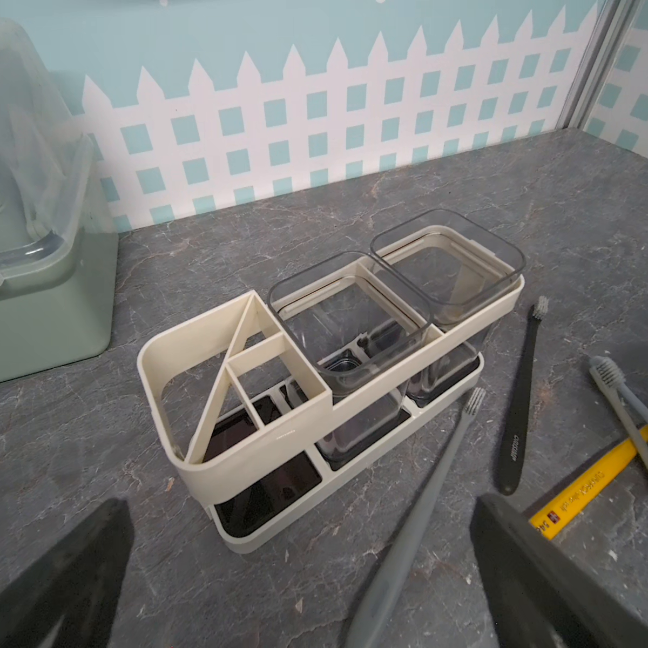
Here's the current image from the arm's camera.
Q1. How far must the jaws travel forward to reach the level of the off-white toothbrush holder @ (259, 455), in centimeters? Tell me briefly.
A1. 5.1 centimetres ahead.

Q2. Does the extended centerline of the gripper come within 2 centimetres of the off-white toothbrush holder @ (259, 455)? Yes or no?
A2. No.

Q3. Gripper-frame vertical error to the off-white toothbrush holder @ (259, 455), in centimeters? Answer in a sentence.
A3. You'd move 3.3 centimetres down.

